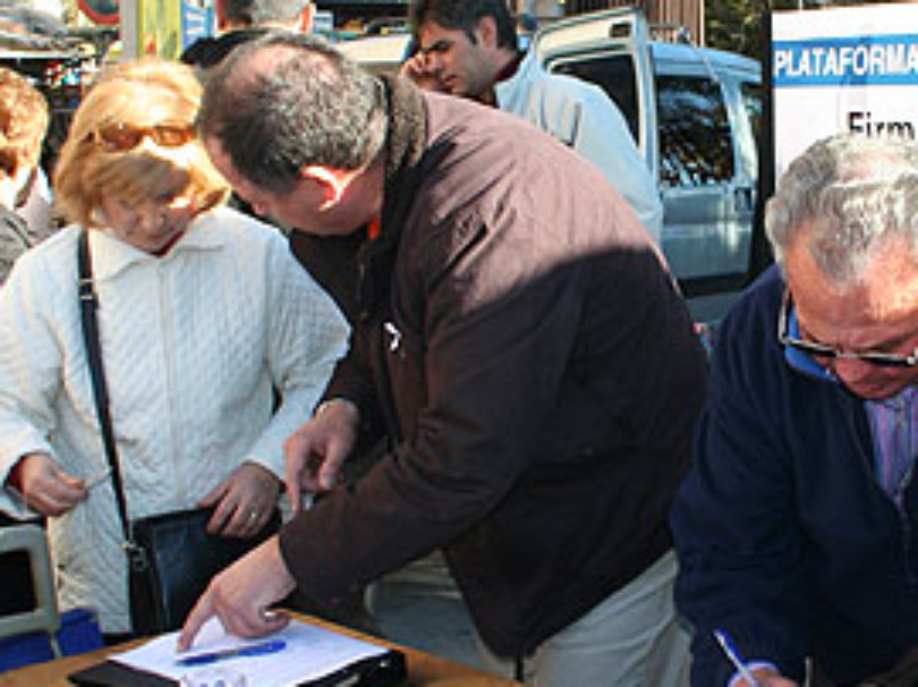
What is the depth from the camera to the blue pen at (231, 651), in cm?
260.0
